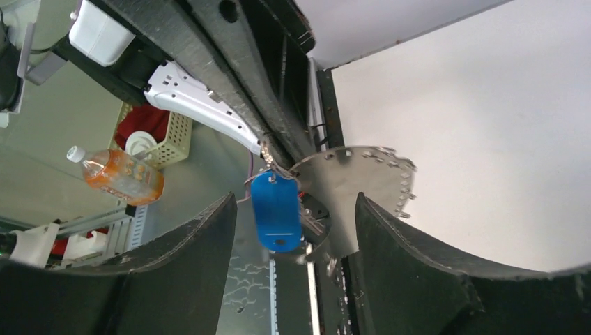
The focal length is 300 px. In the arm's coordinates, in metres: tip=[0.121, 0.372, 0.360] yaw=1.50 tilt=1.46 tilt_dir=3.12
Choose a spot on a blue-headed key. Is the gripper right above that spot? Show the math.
Blue-headed key: at (274, 192)
Where the gripper would land: (294, 201)
Offset right in the image ≈ -0.002 m
Offset up in the image ≈ -0.001 m
Image right, in the arm's axes = (cos(yaw), sin(yaw)) = (cos(1.50), sin(1.50)) = (0.071, 0.997)
Image up, in the arm's axes = (-sin(yaw), cos(yaw)) = (-0.997, 0.071)
Move = offset right * image right + offset up * image up = -0.002 * (0.071, 0.997) + (-0.001) * (-0.997, 0.071) = (0.001, -0.002) m
Target = tip + move = (0.121, 0.372) + (0.001, -0.002) = (0.122, 0.370) m
Distance to move = sqrt(0.001^2 + (-0.002)^2) = 0.002 m
Lined up (within 0.02 m)? 0.002 < 0.02, so yes
